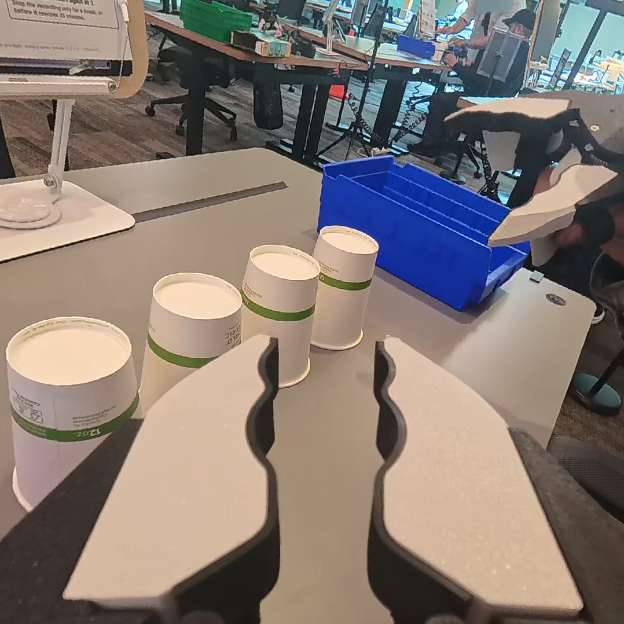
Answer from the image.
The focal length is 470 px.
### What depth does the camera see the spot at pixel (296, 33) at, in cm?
around 326.6 cm

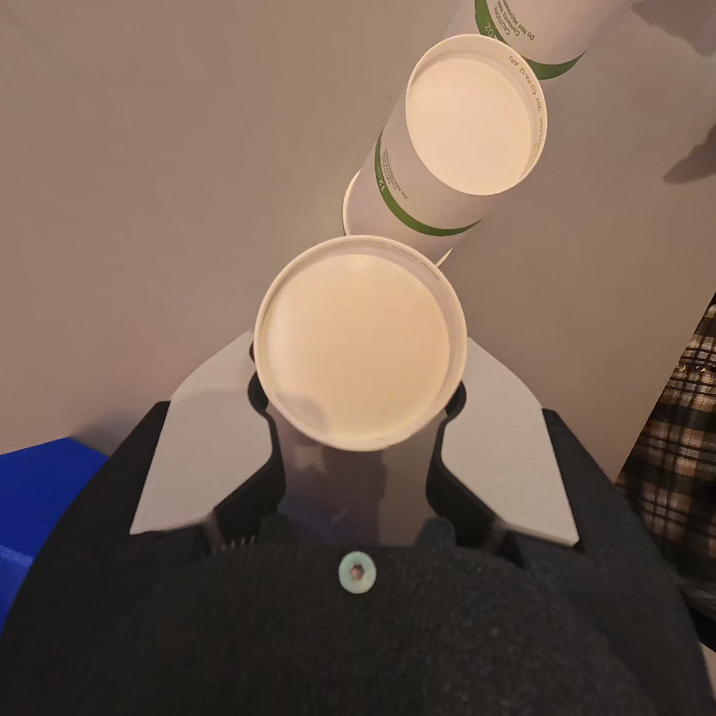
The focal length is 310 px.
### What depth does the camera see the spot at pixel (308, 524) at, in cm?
around 24.0 cm

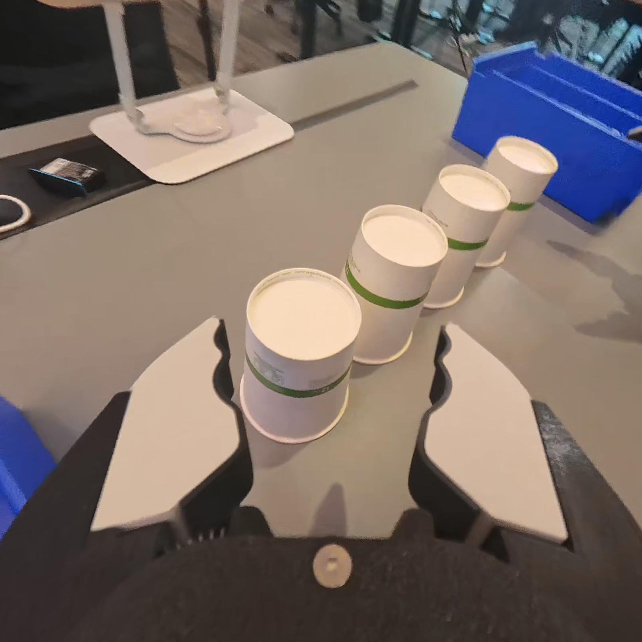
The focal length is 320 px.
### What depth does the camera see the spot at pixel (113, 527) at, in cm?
around 5.6 cm

